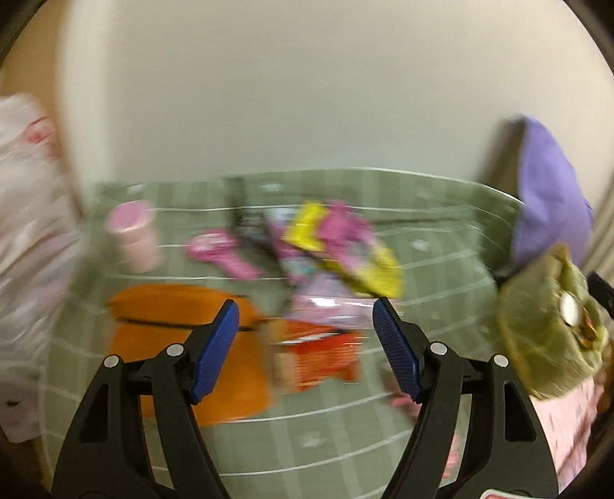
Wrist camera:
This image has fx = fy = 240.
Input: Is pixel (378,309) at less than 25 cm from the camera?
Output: yes
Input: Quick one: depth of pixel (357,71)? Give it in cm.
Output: approx. 19.8 cm
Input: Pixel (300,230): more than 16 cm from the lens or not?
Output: yes
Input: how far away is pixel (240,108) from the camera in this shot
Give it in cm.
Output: approx. 21.2 cm
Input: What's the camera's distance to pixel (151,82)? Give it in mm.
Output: approx. 163 mm
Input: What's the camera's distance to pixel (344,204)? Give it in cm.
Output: approx. 27.7 cm
